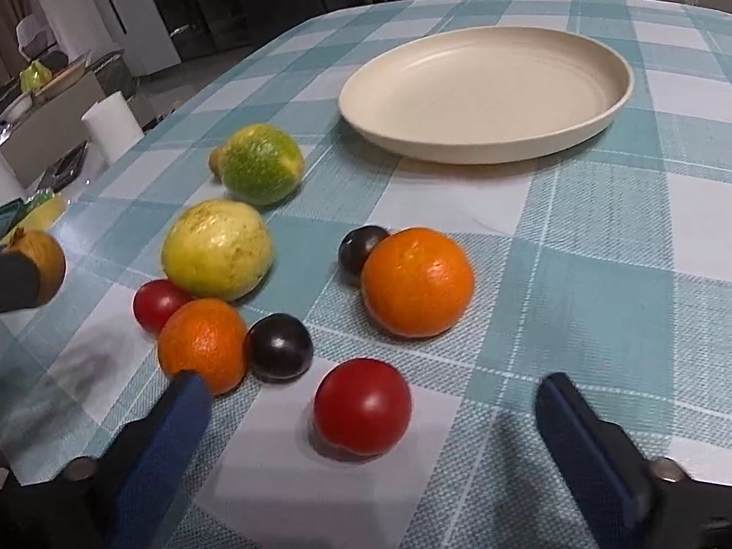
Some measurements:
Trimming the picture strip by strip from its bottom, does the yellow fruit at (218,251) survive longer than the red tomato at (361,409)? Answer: yes
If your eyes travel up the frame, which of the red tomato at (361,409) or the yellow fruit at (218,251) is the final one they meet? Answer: the yellow fruit
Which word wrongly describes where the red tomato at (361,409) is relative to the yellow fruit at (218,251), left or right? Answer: left
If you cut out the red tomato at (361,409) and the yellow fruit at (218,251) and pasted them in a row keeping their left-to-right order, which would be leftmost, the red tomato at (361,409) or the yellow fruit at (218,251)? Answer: the yellow fruit
